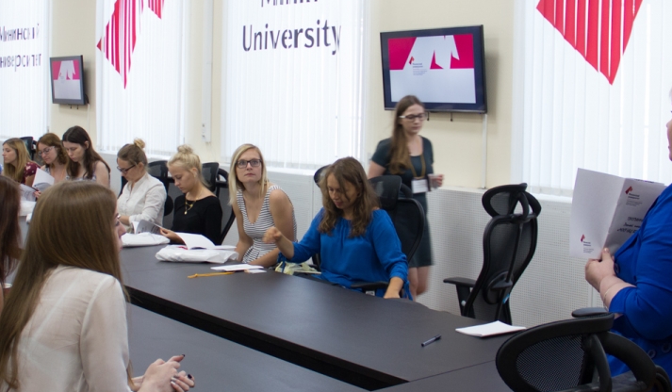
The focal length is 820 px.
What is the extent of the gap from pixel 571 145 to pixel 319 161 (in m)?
2.12

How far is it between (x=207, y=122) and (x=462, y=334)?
5.04 m

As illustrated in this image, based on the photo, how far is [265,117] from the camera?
6.77 meters

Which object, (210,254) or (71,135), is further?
(71,135)

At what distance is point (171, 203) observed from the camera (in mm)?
5774

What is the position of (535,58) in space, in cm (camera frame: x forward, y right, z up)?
(486, 118, 81)

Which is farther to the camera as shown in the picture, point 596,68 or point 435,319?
point 596,68

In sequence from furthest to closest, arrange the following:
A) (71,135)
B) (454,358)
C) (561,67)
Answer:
1. (71,135)
2. (561,67)
3. (454,358)

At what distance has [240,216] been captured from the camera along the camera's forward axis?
4.42 metres

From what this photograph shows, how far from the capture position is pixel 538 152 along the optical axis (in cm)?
490

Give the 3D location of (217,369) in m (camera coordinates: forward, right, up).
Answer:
(2.37, -0.34, -0.50)

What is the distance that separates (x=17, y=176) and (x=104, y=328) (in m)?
5.03

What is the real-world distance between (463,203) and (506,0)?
1265 millimetres

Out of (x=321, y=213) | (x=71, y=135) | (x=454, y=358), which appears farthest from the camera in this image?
(x=71, y=135)

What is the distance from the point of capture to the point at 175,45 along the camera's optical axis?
7.71m

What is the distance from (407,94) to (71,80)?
5082 millimetres

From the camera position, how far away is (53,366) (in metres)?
1.78

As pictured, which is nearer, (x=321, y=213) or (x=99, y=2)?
(x=321, y=213)

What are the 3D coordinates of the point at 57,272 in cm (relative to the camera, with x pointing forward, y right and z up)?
(185, -63, -17)

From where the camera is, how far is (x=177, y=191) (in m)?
5.89

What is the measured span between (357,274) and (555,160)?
65.0 inches

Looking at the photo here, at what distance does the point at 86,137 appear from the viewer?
5900 mm

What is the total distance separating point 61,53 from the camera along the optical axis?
9.51 m
